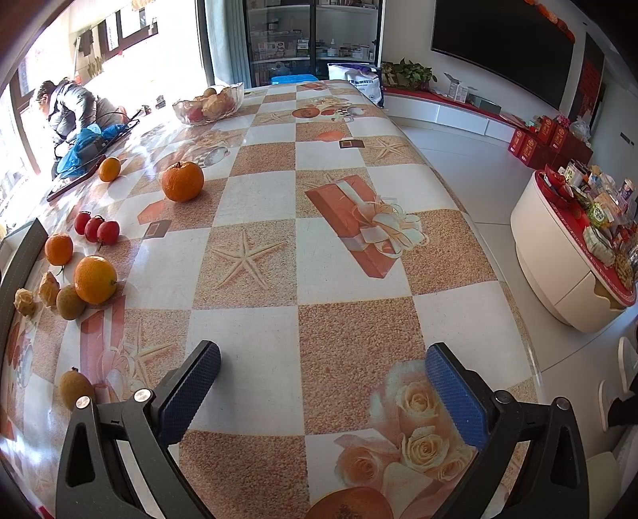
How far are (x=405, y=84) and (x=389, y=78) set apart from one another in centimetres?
14.4

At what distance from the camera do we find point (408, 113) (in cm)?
151.3

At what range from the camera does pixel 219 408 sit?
3.70 inches

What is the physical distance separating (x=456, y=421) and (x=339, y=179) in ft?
0.600

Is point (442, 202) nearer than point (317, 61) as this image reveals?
Yes

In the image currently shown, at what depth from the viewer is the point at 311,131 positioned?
0.255 metres

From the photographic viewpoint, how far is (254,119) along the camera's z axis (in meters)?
0.296

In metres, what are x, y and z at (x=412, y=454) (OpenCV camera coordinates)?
(0.039, 0.078, 0.079)

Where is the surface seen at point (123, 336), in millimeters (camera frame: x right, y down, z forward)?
(-121, 39, 111)

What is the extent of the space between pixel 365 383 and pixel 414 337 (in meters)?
0.033

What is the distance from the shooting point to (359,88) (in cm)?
122.1

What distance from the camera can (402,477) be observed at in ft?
0.241

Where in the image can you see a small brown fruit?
(75, 389)

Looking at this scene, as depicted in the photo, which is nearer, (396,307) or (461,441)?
(461,441)

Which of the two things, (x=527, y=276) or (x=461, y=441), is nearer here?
(x=461, y=441)

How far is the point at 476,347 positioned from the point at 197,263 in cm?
16.9

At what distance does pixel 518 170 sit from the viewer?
140.1 cm

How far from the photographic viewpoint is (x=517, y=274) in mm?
803
